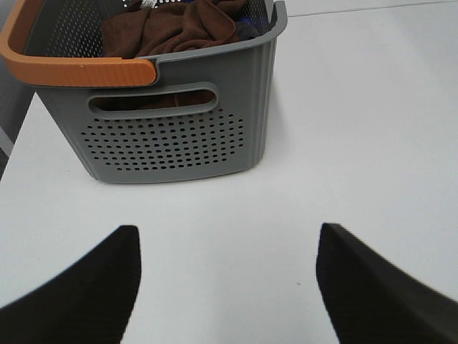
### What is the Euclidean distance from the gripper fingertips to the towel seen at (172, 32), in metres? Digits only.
0.410

